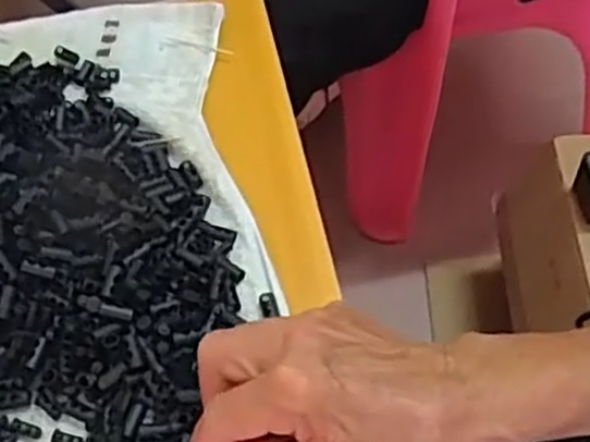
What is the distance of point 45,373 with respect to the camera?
42.5 centimetres

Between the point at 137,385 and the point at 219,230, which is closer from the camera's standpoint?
the point at 137,385

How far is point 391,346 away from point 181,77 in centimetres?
28.6

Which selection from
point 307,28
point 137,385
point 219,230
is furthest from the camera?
point 307,28

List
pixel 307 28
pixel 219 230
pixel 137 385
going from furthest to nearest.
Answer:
pixel 307 28 > pixel 219 230 > pixel 137 385

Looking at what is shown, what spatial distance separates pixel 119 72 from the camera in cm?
56.9

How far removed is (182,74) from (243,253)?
15.8 cm

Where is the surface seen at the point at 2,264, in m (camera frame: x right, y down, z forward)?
(-0.162, 0.024, 0.437)

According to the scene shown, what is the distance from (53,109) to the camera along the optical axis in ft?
1.760

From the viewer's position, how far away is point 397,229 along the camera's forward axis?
1.027 meters

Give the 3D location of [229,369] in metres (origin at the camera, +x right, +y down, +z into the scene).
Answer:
(-0.030, 0.067, 0.366)

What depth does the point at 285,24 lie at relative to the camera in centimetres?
74.3

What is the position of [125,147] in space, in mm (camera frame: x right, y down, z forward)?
(-110, -47, 516)

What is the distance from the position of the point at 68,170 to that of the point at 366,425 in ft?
0.808

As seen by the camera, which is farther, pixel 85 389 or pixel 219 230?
pixel 219 230

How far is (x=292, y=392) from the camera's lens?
32.7 centimetres

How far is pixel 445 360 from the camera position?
356 mm

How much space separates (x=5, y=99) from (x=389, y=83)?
19.34 inches

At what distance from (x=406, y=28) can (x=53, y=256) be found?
0.492 meters

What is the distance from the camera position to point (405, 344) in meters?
0.358

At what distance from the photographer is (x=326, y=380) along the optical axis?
0.332 meters

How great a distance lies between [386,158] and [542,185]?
0.173 m
